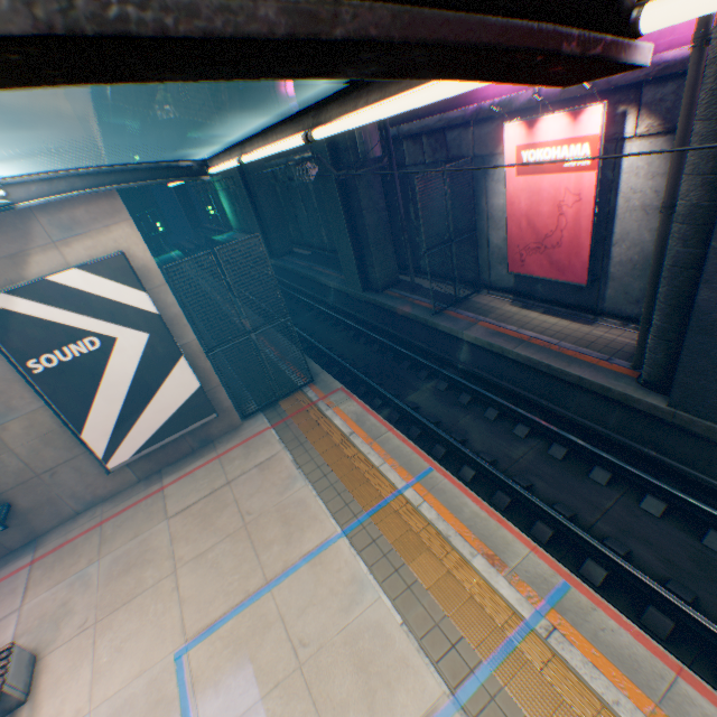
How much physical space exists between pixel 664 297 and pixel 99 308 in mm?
11383

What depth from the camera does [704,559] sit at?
20.7 feet

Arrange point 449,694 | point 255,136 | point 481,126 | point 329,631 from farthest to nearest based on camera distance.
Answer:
point 481,126
point 329,631
point 449,694
point 255,136

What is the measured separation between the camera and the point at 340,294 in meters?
19.7

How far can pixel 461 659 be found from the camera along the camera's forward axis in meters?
5.00

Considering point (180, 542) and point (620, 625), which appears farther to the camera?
point (180, 542)

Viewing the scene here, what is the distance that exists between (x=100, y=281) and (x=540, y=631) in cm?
958

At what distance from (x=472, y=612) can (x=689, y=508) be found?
500 centimetres

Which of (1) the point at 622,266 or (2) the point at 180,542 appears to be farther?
(1) the point at 622,266

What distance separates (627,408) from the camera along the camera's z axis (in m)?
8.50

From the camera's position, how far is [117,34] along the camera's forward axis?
521 millimetres

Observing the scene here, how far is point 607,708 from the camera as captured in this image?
169 inches

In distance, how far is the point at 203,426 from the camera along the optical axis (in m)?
10.1

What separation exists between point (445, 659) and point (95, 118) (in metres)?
58.3

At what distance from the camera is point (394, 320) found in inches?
620

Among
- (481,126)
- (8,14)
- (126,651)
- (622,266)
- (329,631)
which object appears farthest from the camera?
(481,126)

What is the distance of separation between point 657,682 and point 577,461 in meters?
4.68

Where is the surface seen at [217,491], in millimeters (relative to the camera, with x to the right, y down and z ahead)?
(-3422, 3232, 8727)

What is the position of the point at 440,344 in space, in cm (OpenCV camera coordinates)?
(310, -53, 1348)

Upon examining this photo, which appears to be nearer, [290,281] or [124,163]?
[290,281]

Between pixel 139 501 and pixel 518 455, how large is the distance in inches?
380

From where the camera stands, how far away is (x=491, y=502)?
816 cm

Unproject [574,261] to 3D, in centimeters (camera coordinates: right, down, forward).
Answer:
(607, -273, 1009)
